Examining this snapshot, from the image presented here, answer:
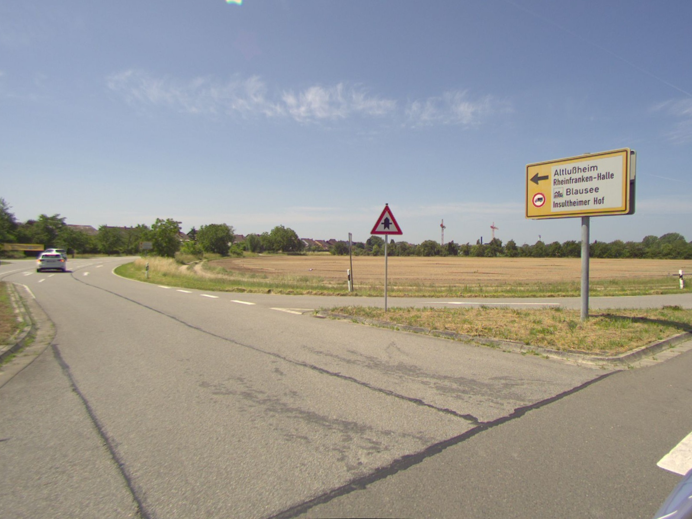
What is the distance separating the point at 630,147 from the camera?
27.3ft

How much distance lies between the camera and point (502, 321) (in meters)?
9.16

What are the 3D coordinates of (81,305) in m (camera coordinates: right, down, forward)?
(-8.01, 1.34, 13.38)

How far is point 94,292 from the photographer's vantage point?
18.0m

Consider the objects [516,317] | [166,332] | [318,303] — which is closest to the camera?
[166,332]

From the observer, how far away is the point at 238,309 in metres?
12.6

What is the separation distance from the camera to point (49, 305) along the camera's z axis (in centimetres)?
1322

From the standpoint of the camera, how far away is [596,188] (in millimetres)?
8820

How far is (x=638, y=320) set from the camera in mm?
9158

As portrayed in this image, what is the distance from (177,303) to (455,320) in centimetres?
928

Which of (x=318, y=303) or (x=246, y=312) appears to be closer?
(x=246, y=312)

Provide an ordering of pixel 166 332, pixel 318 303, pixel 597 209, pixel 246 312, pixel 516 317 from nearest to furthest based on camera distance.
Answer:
pixel 166 332
pixel 516 317
pixel 597 209
pixel 246 312
pixel 318 303

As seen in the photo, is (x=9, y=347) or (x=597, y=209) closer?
(x=9, y=347)

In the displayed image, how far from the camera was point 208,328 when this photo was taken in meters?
9.31

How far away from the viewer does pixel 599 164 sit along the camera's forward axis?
8.78 meters

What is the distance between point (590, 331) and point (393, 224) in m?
5.00

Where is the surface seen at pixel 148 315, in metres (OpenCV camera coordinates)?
(-5.14, 1.40, 11.43)

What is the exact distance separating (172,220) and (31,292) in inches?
2056

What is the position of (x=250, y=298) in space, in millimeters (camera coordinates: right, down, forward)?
(-3628, 1412, 16507)

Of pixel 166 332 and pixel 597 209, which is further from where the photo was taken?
pixel 597 209

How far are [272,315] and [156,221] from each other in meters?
61.5

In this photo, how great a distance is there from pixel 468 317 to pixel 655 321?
12.8ft

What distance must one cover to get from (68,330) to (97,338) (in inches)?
56.2
